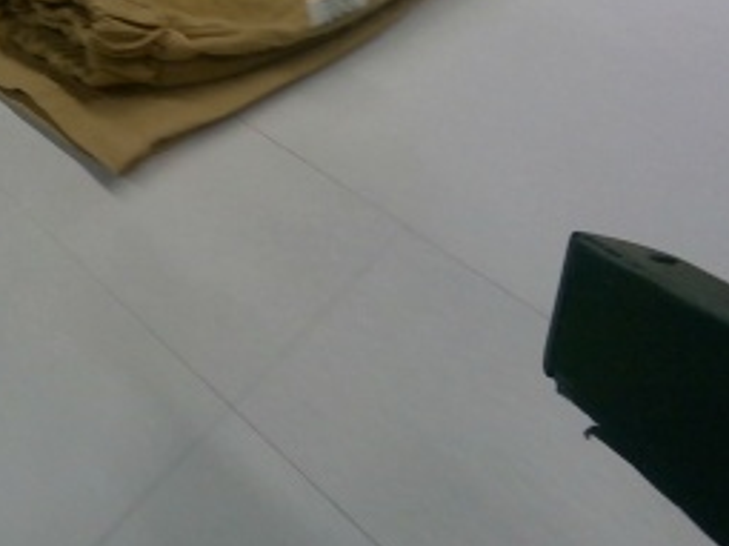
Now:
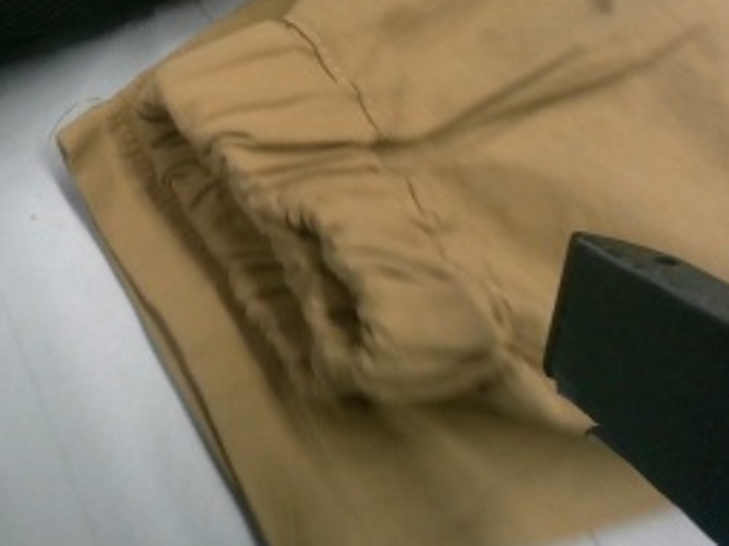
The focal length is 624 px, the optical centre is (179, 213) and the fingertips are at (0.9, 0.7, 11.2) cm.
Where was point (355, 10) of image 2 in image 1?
out of view
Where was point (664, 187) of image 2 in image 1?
out of view
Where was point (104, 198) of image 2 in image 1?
out of view
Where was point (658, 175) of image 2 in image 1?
out of view
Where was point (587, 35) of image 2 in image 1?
out of view
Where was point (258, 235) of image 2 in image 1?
[55, 31]
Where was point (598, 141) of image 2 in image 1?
out of view
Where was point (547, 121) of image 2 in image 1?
out of view
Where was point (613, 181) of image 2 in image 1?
out of view
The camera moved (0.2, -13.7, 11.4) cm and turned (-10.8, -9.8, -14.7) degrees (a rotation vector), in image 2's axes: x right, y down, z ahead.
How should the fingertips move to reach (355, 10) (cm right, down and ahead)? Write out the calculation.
Match in image 1: out of view, so can't triangulate
Estimated depth ≈ 14.9 cm
Right of the camera = (x - centre x) · depth / focal length = (355 - 179) · 14.9 / 624 = 4.2 cm
Down from the camera = (y - centre y) · depth / focal length = (10 - 213) · 14.9 / 624 = -4.8 cm
Offset = (right, down, depth) - fingertips = (4.2, -4.8, 14.9) - (0.9, 0.7, 11.2) = (3.3, -5.5, 3.7) cm
Would the fingertips close on that exact spot? no
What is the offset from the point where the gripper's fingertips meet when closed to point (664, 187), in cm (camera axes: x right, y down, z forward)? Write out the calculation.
Match in image 1: out of view, so can't triangulate
Estimated depth ≈ 13.8 cm
Right of the camera ≈ 10.9 cm
Down from the camera ≈ -0.6 cm
Offset = (right, down, depth) - fingertips = (10.9, -0.6, 13.8) - (0.9, 0.7, 11.2) = (10.0, -1.3, 2.6) cm
Would the fingertips close on that exact spot? no
